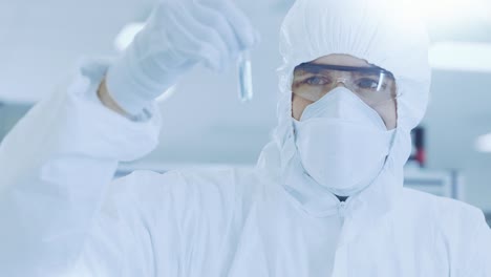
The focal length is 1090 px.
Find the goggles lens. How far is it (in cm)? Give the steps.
Pixel: (348, 77)
Edges: (294, 78), (396, 87)
Apparent size = √((396 - 294)² + (87 - 78)²) = 102 px
Actual size ≈ 14.6 cm
Distance from the camera = focal length × actual size / apparent size = 1090 × 14.6 / 102 = 156.0 cm
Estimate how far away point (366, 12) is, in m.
1.596
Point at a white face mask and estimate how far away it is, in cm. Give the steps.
Pixel: (342, 142)
Edges: (327, 93), (357, 192)
Apparent size = √((357 - 327)² + (192 - 93)²) = 103 px
Actual size ≈ 14.4 cm
Distance from the camera = focal length × actual size / apparent size = 1090 × 14.4 / 103 = 152.4 cm
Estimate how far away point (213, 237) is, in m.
1.510
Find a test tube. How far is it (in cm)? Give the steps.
Pixel: (244, 77)
Edges: (244, 51), (246, 101)
Apparent size = √((246 - 244)² + (101 - 51)²) = 50 px
Actual size ≈ 6.0 cm
Distance from the camera = focal length × actual size / apparent size = 1090 × 6.0 / 50 = 130.8 cm
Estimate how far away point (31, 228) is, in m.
1.203
